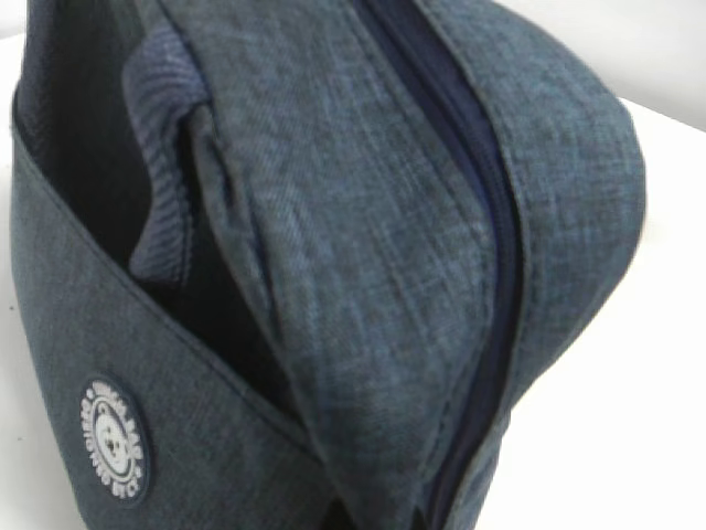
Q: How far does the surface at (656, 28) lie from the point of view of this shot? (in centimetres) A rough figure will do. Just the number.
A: 52
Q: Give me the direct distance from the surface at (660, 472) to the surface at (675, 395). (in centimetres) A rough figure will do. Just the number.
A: 5
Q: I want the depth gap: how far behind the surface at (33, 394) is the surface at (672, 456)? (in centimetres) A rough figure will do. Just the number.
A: 5
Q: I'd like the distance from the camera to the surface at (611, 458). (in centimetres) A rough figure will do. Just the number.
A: 27
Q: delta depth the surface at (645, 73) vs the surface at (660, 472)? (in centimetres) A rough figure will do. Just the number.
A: 27
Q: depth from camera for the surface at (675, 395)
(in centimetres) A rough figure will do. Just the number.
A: 31
